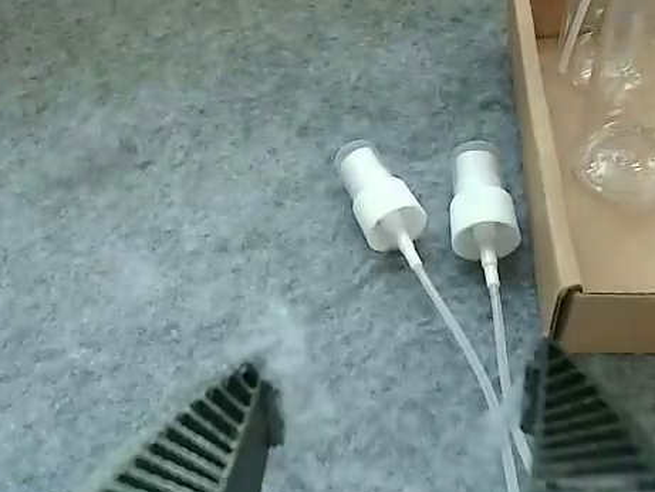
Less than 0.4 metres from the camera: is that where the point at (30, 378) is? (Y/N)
Y
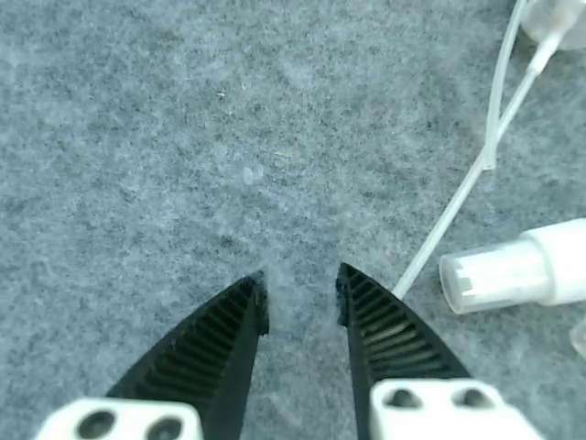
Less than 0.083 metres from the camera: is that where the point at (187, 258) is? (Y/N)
N
